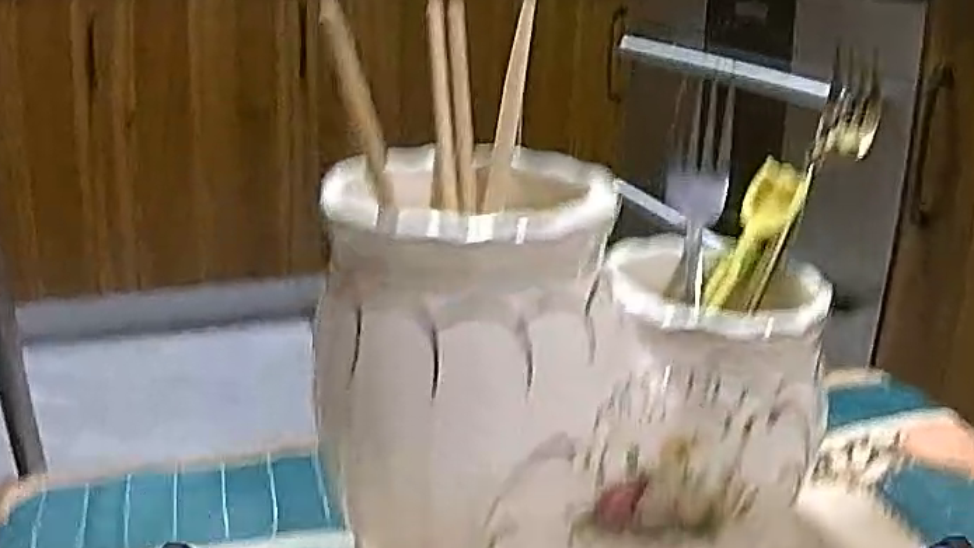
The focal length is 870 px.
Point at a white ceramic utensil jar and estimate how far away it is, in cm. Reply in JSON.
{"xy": [463, 330], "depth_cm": 21.6}
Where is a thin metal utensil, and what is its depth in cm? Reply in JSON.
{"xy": [695, 184], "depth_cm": 32.9}
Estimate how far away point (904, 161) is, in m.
0.76
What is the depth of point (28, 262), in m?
1.45
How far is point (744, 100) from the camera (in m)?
1.00
